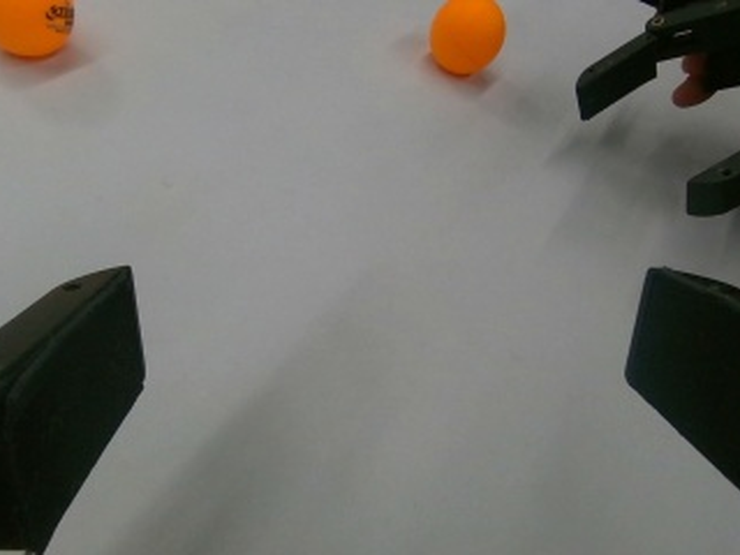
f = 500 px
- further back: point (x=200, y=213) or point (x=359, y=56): Point (x=359, y=56).
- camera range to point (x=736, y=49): 246 mm.
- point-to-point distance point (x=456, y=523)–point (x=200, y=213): 138 mm.
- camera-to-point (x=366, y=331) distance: 178 mm.
